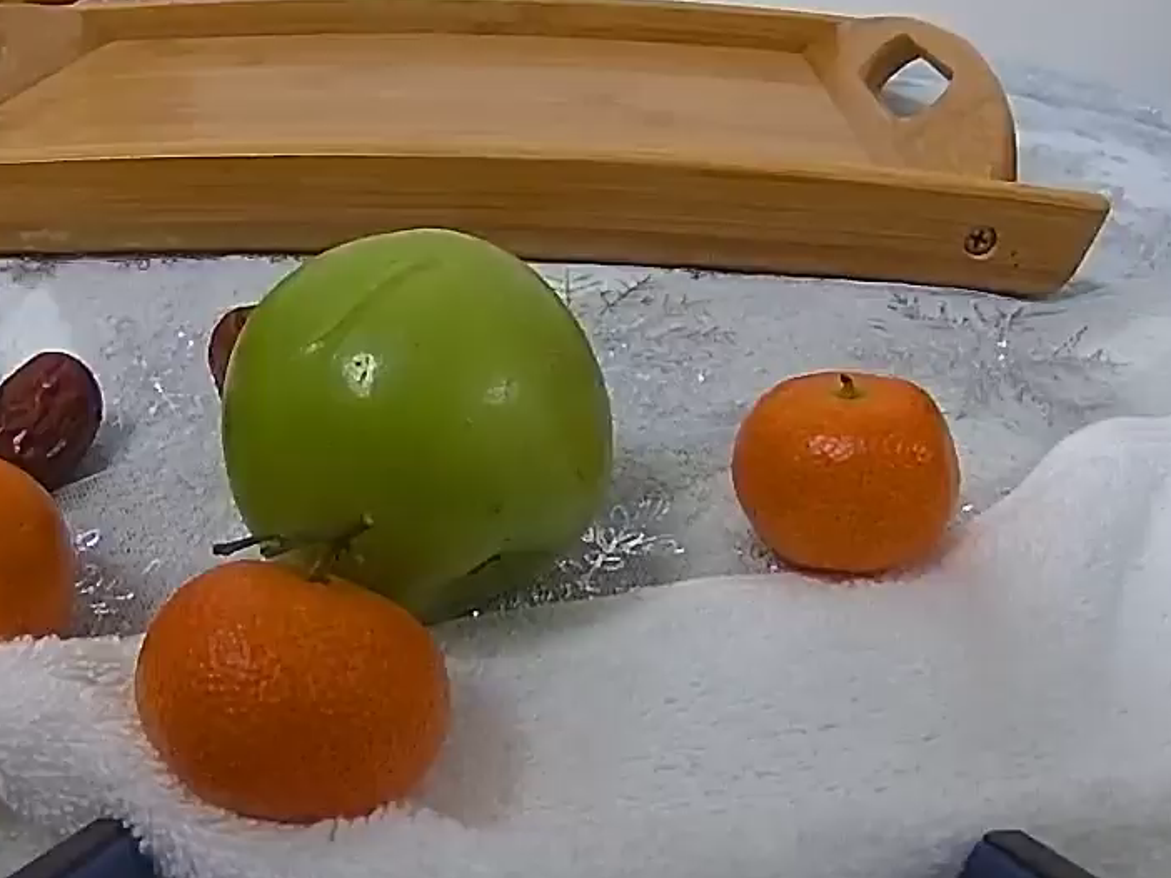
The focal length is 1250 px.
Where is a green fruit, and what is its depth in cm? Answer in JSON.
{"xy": [414, 394], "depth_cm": 15.7}
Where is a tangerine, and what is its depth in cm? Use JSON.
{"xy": [294, 695], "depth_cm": 13.9}
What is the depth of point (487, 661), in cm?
17.4
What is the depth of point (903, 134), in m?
0.338
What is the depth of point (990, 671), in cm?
17.1
